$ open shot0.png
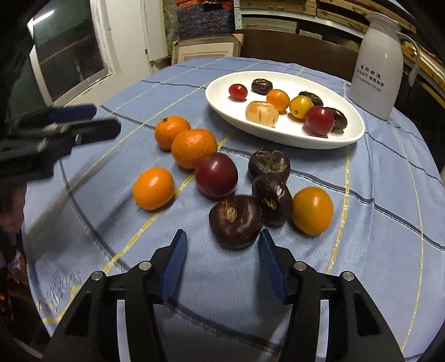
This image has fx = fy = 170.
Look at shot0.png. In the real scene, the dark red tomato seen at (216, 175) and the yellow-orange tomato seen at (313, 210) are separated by 7.9 cm, point to point.
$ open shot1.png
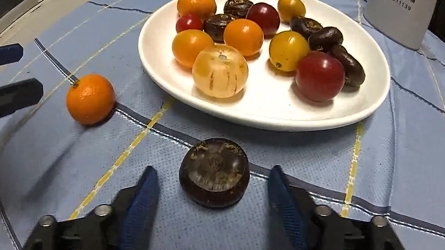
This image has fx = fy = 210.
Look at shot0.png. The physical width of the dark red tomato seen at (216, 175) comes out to 3.7 cm.
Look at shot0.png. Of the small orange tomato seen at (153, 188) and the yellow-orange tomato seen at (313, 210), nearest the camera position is the yellow-orange tomato.
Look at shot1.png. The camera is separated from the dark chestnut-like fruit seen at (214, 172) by 11.3 cm.
